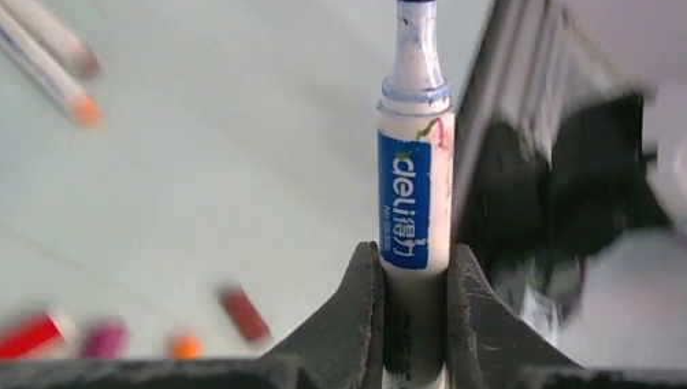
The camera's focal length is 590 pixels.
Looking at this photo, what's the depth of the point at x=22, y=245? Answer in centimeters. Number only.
27.8
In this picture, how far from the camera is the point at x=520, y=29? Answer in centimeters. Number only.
55.7
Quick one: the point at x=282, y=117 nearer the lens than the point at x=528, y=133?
Yes.
